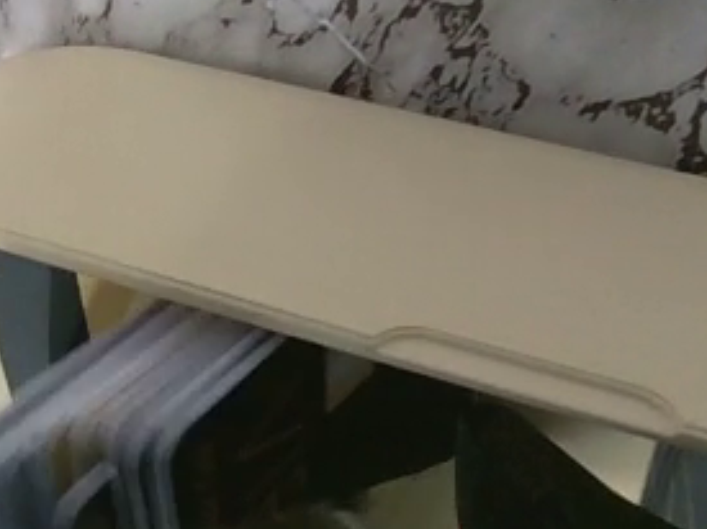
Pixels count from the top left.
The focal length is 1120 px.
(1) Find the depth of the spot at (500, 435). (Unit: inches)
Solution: 5 in.
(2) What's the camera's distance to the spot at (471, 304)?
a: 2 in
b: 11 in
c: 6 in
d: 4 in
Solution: d
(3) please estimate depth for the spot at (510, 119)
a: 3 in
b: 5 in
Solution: b
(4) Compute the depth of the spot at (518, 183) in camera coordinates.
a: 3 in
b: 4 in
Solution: b
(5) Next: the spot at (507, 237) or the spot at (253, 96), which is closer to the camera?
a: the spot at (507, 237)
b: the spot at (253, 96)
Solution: a
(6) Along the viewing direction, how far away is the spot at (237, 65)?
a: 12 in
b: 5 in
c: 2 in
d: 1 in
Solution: b
